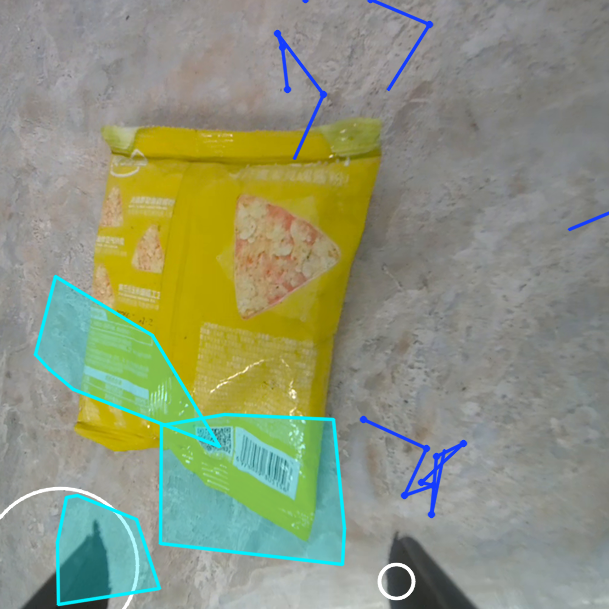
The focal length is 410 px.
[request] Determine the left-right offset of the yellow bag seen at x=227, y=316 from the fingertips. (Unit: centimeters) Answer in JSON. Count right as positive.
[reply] {"right_cm": -0.7}
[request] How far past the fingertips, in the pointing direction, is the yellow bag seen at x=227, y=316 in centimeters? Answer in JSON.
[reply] {"estimate_cm": 8.4}
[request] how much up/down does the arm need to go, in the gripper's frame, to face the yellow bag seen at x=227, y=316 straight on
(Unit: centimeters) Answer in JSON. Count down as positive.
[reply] {"down_cm": -1.9}
